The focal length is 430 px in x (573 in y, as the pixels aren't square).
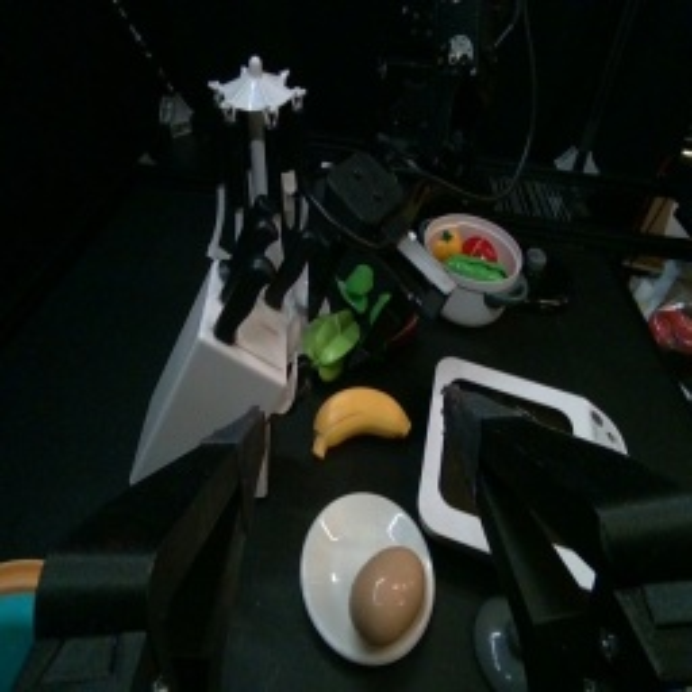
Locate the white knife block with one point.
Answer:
[217, 366]

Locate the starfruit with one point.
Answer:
(336, 336)

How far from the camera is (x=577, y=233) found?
0.721 metres

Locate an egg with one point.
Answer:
(379, 582)

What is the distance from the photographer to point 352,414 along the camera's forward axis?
1.410 ft

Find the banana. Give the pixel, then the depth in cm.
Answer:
[358, 423], 43.1 cm

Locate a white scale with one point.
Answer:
[460, 455]
